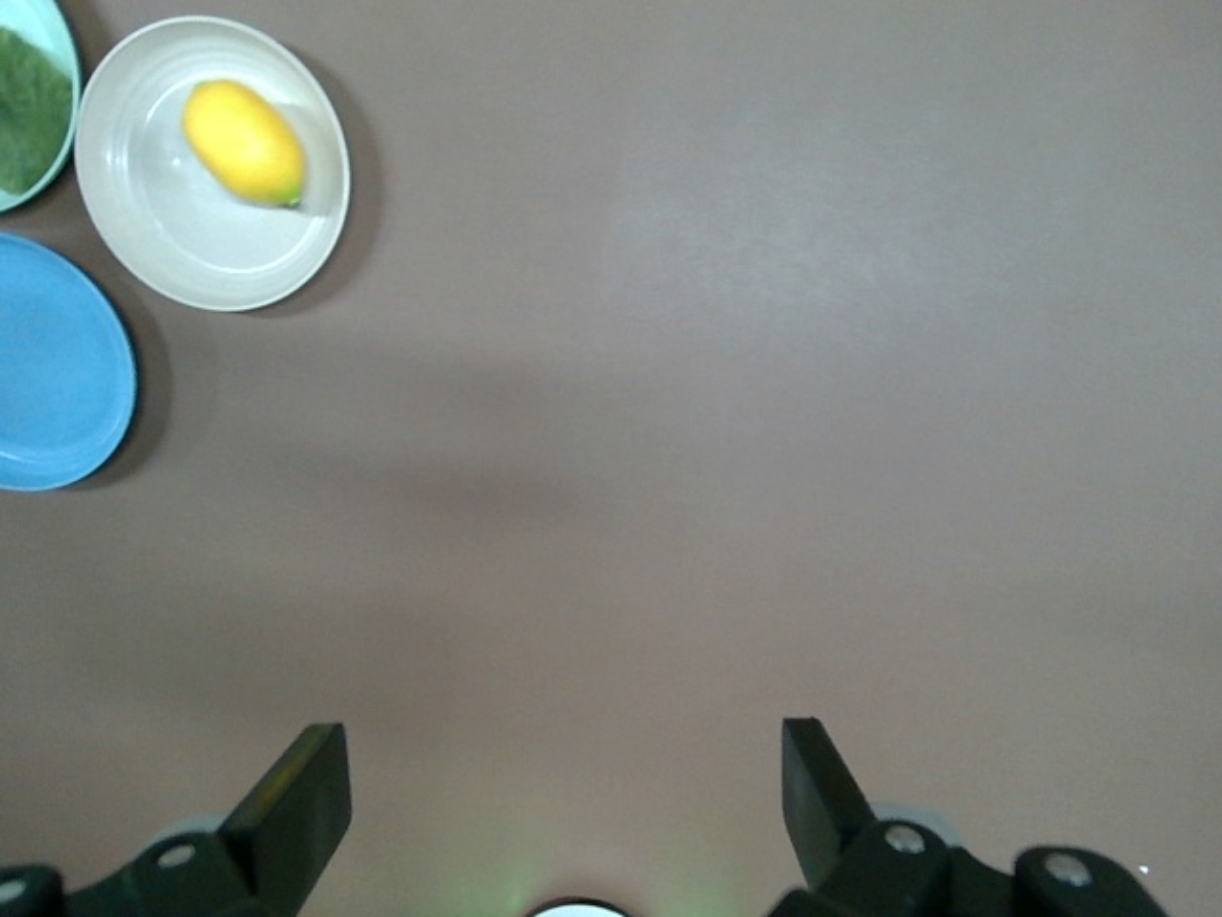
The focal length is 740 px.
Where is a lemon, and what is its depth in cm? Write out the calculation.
Position in the image: (243, 142)
Opposite edges: (214, 176), (278, 113)
Apparent size = sqrt((278 - 214)^2 + (176 - 113)^2) = 90 px
Actual size: about 6.0 cm
Distance from the camera = focal length * actual size / apparent size = 740 * 6.0 / 90 = 49.3 cm
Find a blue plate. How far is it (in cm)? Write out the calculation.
Position in the image: (65, 348)
Opposite edges: (67, 262), (67, 482)
Apparent size = 482 - 262 = 220 px
Actual size: about 17.0 cm
Distance from the camera = focal length * actual size / apparent size = 740 * 17.0 / 220 = 57.2 cm
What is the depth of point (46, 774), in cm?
66.5
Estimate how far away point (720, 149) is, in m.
0.53
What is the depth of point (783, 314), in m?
0.55
